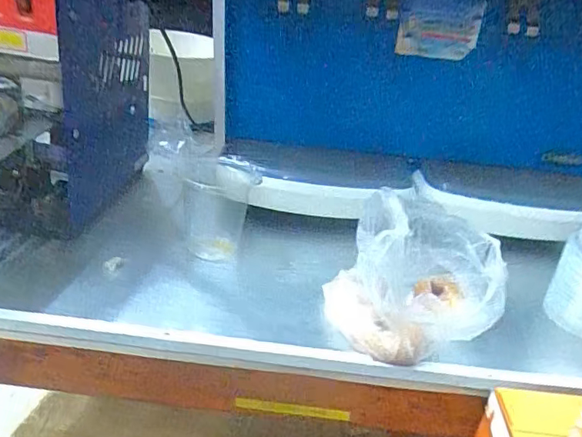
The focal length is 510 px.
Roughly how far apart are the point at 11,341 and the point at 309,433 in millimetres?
667

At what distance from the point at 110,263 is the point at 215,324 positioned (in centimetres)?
15.0

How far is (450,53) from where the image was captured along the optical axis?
2.172ft

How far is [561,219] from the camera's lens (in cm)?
63.5

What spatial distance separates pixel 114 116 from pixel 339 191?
0.36 m

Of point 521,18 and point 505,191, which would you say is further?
point 505,191

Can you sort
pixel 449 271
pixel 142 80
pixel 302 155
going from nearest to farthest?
pixel 449 271
pixel 142 80
pixel 302 155

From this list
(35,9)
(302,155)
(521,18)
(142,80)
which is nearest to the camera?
(35,9)

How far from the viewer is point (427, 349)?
45.8cm

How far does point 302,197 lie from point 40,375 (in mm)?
343

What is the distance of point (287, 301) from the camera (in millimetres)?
530

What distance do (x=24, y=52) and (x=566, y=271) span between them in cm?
59.1

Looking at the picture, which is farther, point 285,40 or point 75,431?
point 75,431

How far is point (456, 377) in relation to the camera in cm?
45.4

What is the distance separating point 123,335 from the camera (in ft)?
1.49

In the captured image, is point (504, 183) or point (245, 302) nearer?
point (245, 302)

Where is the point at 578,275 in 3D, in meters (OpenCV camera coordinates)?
(0.298, 0.059, 0.528)

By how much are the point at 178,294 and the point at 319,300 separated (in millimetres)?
145

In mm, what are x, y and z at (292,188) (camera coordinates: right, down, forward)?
(2, -37, 626)

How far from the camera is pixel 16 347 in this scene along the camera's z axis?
18.24 inches

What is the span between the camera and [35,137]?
1.752 ft

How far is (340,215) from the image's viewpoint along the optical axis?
2.116 feet

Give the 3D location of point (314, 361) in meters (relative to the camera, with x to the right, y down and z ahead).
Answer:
(0.021, 0.129, 0.459)
